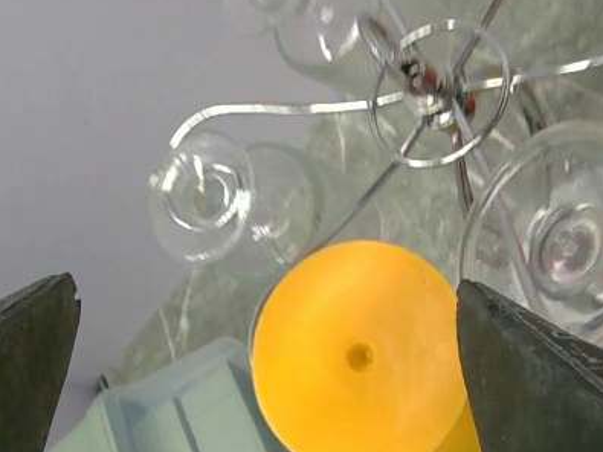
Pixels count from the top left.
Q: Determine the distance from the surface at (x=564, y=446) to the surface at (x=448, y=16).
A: 23.7 in
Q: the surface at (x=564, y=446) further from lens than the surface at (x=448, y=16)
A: nope
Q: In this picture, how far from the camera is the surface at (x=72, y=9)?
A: 19.8 in
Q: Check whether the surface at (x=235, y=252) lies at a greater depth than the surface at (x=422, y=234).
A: nope
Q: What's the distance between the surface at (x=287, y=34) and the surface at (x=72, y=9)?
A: 10.5 in
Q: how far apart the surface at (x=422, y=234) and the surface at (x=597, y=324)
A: 16.7 in
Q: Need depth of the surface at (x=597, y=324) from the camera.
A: 6.7 in
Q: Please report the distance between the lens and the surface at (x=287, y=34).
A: 12.3 in
